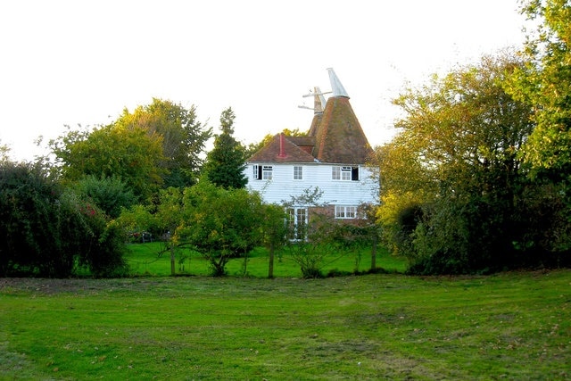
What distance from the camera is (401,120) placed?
2561 cm

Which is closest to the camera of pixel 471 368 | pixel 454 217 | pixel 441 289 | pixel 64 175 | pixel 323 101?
pixel 471 368

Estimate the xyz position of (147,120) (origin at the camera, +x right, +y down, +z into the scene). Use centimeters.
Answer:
(-1448, -731, 6831)

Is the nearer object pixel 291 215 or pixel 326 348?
pixel 326 348

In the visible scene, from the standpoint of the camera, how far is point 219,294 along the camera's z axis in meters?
18.3

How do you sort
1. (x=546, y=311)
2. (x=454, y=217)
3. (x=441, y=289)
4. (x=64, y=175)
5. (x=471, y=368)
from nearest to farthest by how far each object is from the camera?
1. (x=471, y=368)
2. (x=546, y=311)
3. (x=441, y=289)
4. (x=454, y=217)
5. (x=64, y=175)

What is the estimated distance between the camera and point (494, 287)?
743 inches

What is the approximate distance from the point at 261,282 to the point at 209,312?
626 centimetres

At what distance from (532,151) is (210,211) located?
38.9 feet

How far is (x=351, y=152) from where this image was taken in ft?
162

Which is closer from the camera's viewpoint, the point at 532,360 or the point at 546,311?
the point at 532,360

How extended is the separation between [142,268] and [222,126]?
2622 centimetres

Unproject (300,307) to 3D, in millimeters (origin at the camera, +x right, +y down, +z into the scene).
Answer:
(363, 2881, 16031)

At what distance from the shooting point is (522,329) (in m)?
12.3

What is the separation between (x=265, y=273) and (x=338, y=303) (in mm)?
8156

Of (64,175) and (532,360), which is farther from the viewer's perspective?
(64,175)

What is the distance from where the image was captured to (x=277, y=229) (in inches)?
901

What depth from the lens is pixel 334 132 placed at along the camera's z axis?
50.3 meters

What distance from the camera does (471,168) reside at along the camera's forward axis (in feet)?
78.8

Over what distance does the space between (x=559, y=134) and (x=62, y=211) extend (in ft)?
51.4

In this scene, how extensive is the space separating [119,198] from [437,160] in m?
19.5

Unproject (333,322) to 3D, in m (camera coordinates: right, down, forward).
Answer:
(1.03, 2.84, 14.00)

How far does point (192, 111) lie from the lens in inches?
3027
